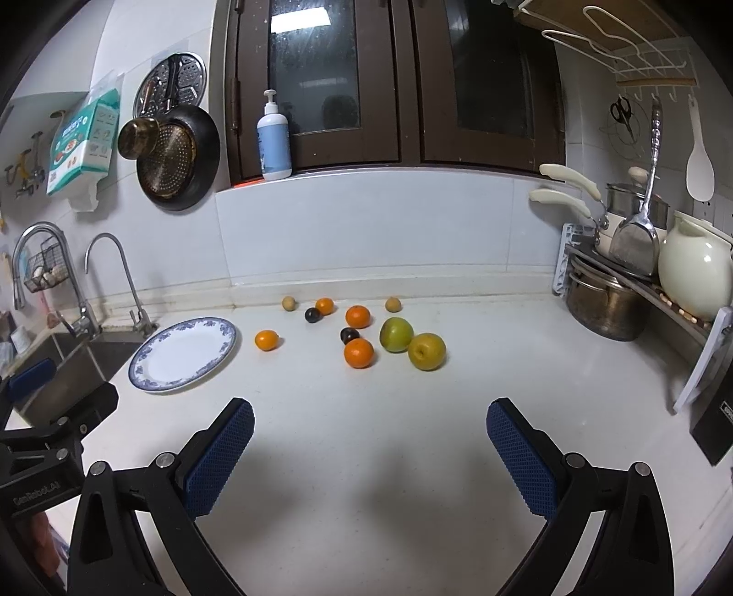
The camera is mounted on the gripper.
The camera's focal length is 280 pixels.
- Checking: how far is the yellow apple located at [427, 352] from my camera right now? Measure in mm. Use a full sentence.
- Measured from the camera, the yellow apple located at [427, 352] is 344mm away.
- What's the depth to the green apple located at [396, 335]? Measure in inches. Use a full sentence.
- Looking through the camera, the green apple located at [396, 335] is about 15.0in away.
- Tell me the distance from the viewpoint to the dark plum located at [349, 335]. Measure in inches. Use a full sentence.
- The estimated depth of the dark plum located at [349, 335] from the camera is 16.2in.
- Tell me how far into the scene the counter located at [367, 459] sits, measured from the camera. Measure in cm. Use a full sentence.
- The counter located at [367, 459] lies at roughly 25.1cm from the camera.
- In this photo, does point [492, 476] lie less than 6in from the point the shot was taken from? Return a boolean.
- false
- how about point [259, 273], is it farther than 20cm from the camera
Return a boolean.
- true
